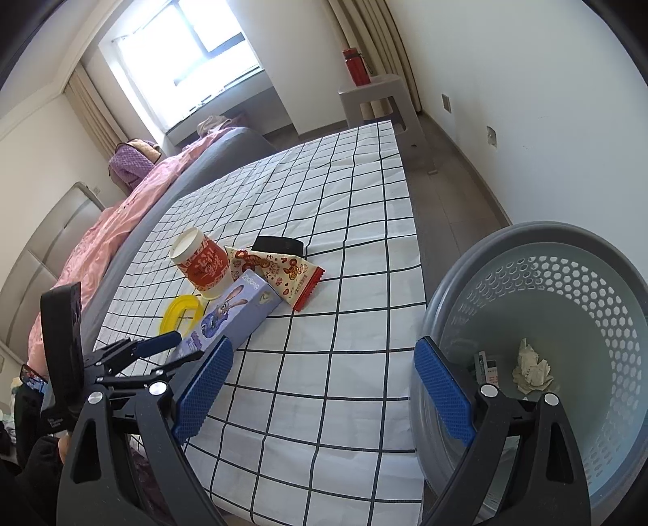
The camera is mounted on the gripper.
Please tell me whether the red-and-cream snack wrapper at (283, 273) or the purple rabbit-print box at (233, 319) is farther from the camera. The red-and-cream snack wrapper
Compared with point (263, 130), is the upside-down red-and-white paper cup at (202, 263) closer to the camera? Yes
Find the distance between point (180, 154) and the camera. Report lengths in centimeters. 107.4 cm
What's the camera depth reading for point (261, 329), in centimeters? 24.5 cm
